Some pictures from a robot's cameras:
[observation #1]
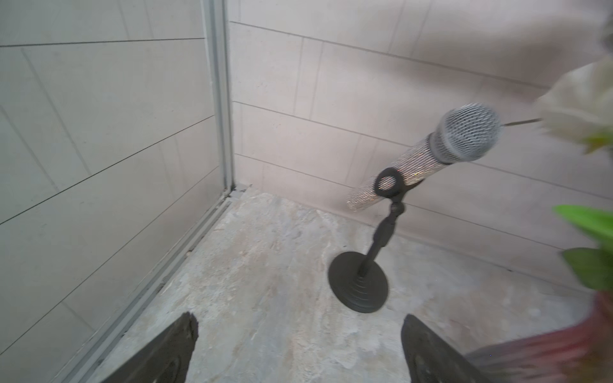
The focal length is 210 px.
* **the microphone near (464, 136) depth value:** 20 cm
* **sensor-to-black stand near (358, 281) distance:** 39 cm
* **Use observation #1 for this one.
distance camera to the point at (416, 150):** 24 cm
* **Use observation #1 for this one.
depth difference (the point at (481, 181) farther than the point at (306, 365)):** 14 cm
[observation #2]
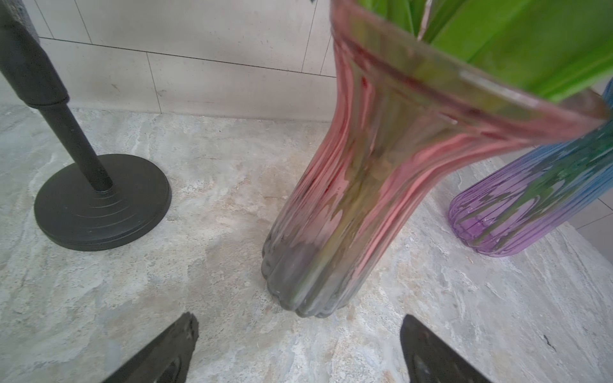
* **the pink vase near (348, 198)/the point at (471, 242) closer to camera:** the pink vase near (348, 198)
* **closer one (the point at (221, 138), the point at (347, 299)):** the point at (347, 299)
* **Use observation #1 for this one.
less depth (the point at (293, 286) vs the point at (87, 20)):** the point at (87, 20)
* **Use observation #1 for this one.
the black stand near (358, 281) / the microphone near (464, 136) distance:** 28 cm
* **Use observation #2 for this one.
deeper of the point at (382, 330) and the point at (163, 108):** the point at (163, 108)
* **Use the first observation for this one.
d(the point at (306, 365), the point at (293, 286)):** 11 cm
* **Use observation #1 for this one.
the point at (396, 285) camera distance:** 41 cm
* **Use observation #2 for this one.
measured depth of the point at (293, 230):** 16 cm
